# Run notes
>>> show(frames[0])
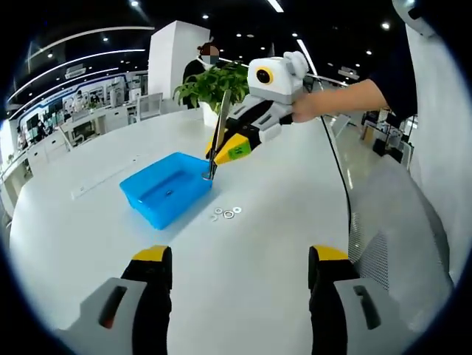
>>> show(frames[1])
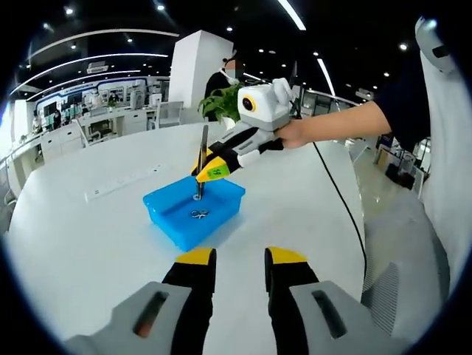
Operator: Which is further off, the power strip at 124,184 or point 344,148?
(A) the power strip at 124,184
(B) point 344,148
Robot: (B)
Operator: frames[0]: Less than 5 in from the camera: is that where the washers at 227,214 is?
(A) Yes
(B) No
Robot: (B)
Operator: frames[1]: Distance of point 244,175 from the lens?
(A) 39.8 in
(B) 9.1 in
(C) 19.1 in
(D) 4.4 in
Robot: (C)
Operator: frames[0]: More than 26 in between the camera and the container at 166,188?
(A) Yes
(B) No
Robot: (B)
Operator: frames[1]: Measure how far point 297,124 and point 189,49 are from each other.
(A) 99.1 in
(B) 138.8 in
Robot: (B)
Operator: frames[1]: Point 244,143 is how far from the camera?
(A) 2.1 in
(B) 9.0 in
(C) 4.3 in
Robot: (B)
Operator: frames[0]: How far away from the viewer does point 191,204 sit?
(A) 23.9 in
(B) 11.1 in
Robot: (B)
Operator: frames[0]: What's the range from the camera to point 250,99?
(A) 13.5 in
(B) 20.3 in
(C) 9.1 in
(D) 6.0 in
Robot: (C)
